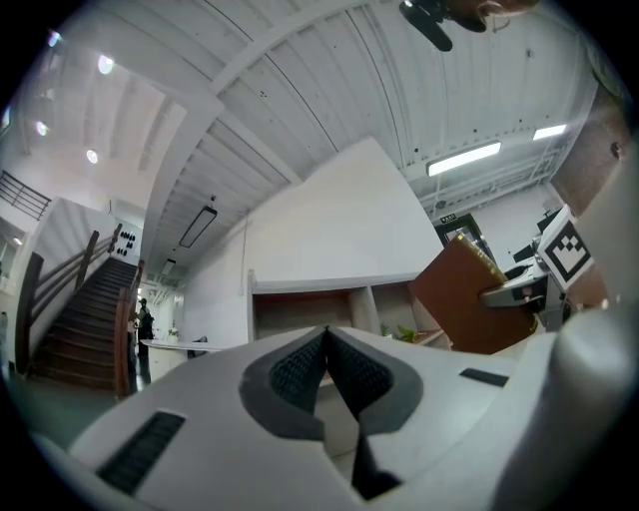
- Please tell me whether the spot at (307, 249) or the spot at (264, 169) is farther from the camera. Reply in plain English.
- Farther: the spot at (264, 169)
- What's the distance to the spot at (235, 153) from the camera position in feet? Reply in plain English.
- The spot at (235, 153) sits about 4.4 feet away.
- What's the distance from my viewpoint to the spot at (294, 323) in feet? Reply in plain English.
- 1.4 feet from the camera.
